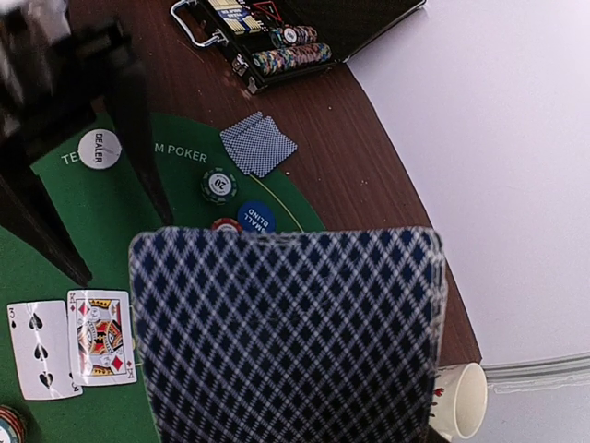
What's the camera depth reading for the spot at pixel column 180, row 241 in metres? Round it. 0.05 meters
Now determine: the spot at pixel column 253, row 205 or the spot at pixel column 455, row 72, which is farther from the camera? the spot at pixel column 455, row 72
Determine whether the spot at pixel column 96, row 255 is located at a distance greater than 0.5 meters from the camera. no
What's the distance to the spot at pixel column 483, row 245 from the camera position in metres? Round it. 0.53 meters
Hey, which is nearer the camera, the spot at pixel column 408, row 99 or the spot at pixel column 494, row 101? the spot at pixel column 494, row 101
